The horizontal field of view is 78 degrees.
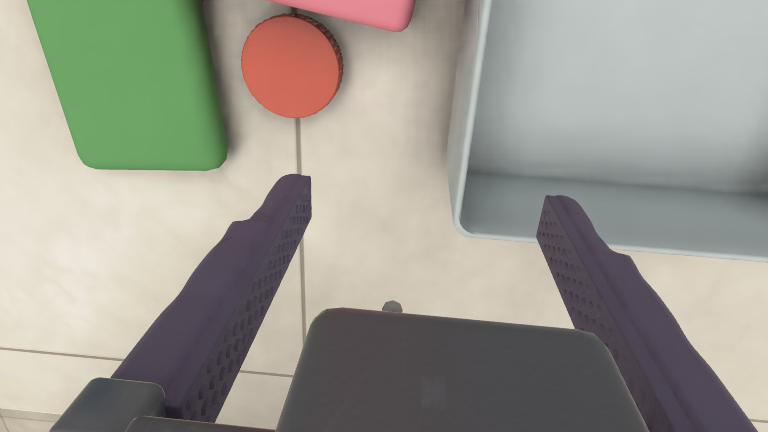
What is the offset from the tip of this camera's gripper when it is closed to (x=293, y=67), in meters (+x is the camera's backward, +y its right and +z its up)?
(-0.143, -0.074, 0.094)

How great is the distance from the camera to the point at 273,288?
12.6cm

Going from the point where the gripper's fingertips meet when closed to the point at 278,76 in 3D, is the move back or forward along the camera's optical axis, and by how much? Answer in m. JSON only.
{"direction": "forward", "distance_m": 0.146}

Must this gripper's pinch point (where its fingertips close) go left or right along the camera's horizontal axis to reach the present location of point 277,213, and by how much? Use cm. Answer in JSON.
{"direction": "left", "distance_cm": 4.6}

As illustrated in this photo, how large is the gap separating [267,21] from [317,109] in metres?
0.062

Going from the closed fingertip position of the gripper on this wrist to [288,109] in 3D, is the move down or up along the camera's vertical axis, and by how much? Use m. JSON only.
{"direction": "up", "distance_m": 0.070}

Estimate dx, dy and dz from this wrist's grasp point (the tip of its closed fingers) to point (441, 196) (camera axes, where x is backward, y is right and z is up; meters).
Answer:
(-0.198, 0.030, 0.012)

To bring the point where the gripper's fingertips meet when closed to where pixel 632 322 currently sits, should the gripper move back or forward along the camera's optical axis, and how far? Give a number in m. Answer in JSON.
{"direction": "back", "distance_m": 0.066}

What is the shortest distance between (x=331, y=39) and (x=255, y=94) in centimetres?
6.4

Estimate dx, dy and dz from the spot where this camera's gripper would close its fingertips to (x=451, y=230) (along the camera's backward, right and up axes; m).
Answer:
(-0.211, 0.040, -0.015)

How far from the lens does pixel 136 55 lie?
0.303 meters

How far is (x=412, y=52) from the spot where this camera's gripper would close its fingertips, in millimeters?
184

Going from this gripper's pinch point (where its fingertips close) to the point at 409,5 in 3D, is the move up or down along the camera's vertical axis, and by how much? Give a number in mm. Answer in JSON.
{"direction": "up", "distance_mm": 109}

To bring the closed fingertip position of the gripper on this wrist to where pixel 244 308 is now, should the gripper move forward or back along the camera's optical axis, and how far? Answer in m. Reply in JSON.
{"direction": "back", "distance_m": 0.065}

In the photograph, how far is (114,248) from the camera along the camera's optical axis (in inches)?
16.18

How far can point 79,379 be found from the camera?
0.492 m

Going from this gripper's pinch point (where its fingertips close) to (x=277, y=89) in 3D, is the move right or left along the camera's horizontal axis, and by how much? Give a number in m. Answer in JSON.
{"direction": "left", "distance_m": 0.086}

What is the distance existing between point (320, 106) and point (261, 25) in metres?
0.062

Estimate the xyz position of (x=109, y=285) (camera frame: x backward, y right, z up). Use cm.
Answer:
(-43.1, -25.1, -6.3)

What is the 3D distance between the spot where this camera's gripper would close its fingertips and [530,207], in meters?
0.152
